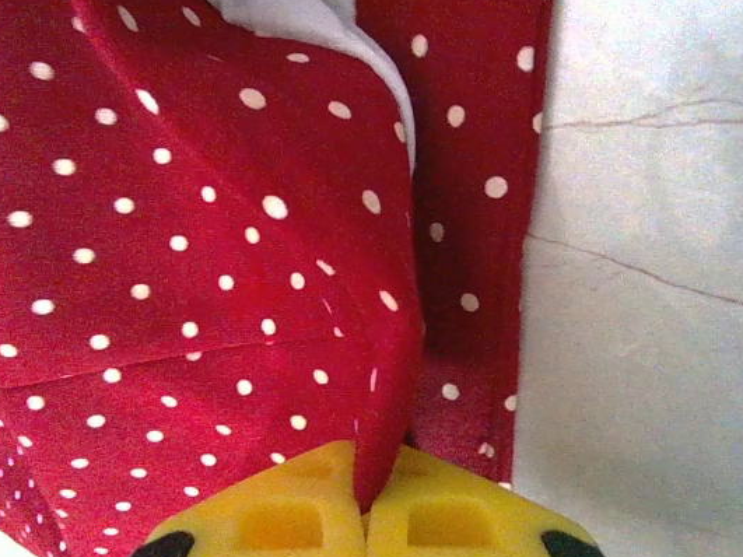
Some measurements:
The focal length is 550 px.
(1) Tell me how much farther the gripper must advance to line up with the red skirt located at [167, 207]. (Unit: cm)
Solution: 3.4
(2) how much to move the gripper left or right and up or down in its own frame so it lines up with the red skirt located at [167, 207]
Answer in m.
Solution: left: 0.039, up: 0.035
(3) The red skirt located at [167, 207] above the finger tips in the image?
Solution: yes
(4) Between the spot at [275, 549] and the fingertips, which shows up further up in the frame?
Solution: the fingertips
